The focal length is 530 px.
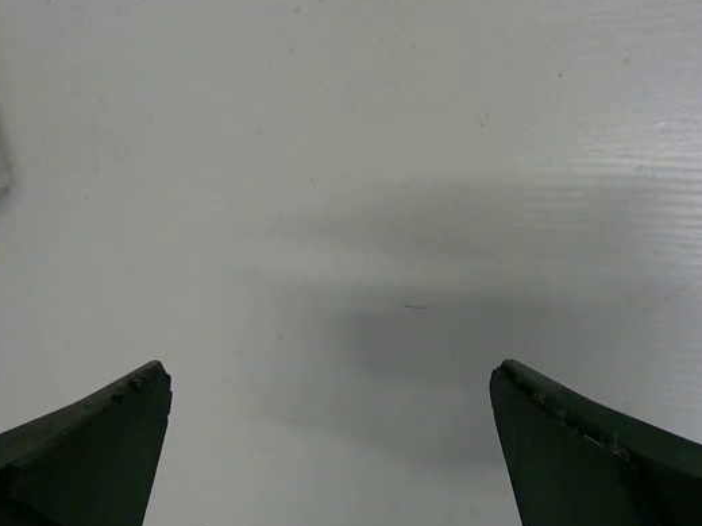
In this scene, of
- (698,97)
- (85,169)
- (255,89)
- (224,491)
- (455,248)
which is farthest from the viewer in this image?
(85,169)

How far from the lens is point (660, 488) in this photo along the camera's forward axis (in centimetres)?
7.3

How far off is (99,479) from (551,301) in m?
0.179

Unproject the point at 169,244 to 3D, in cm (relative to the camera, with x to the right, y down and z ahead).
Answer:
(-10.7, -1.0, 31.3)

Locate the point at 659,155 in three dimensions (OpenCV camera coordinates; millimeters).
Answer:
(112, -39, 200)

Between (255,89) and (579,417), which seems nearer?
(579,417)

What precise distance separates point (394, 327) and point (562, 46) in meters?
0.135

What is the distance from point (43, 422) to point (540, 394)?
101 millimetres

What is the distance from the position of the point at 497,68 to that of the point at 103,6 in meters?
0.243

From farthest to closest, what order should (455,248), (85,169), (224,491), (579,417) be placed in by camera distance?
(85,169) > (224,491) > (455,248) > (579,417)

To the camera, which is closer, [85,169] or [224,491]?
[224,491]

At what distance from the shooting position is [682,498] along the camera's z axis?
0.068 metres

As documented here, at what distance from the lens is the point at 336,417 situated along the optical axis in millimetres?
269

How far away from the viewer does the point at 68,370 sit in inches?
14.35

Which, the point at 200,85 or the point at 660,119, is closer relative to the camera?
the point at 660,119

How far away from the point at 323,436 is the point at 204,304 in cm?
10.1

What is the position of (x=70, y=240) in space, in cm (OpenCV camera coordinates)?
(-18.8, -1.5, 35.3)

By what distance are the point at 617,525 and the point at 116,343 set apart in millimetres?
322

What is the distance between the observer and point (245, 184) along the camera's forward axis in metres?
0.286

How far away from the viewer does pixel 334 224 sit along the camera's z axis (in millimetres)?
263

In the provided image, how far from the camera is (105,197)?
335mm

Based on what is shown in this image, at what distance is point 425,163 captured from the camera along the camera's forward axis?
0.790 ft

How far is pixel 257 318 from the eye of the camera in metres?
0.288
